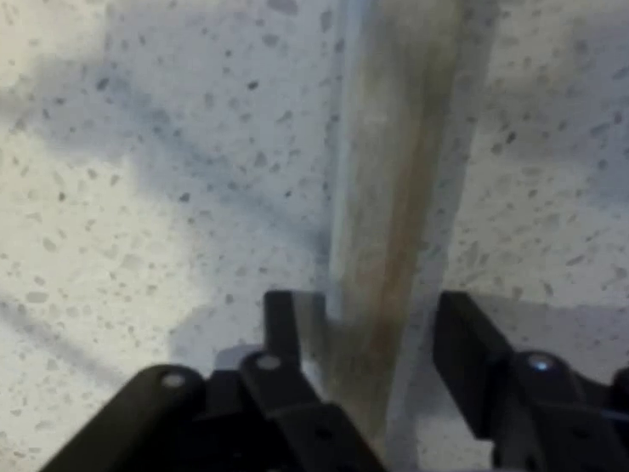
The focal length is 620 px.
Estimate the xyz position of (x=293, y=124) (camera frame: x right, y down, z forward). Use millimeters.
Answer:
(-5, -25, 143)

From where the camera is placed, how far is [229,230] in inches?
6.10

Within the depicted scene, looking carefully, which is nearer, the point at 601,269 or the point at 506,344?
the point at 506,344

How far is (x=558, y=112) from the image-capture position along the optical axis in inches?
5.87

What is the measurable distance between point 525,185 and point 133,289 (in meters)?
0.102

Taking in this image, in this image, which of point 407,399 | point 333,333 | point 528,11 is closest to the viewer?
point 528,11

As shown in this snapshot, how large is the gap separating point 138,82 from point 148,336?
2.77 inches

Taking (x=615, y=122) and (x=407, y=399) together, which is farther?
(x=407, y=399)

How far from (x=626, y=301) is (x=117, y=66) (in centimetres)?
14.5

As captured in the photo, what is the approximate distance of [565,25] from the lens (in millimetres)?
140

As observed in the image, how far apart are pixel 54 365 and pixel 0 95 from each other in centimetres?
7.7

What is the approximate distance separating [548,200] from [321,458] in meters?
0.099

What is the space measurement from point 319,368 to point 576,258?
2.91 inches

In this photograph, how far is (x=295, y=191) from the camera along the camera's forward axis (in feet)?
0.497

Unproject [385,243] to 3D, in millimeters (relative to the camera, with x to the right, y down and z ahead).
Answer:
(17, 2, 150)

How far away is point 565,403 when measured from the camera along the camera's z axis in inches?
4.35

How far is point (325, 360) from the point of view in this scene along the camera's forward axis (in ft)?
0.562

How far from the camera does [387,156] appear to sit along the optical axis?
14.4 centimetres

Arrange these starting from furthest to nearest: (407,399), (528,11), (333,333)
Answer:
(407,399), (333,333), (528,11)

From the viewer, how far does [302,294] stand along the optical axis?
0.546 feet

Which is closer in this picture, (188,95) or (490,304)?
(188,95)

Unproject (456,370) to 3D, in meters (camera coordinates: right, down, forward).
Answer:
(0.035, 0.033, 0.156)

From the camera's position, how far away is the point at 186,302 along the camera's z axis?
16.4cm
